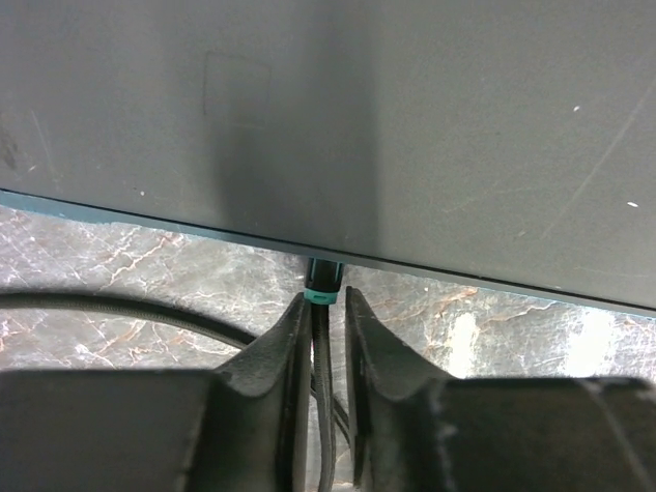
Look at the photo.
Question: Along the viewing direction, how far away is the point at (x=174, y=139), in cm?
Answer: 13 cm

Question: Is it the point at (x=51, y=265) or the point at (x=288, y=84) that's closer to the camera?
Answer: the point at (x=288, y=84)

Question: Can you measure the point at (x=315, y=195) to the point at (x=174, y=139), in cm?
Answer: 5 cm

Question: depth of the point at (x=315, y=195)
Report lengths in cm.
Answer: 14 cm

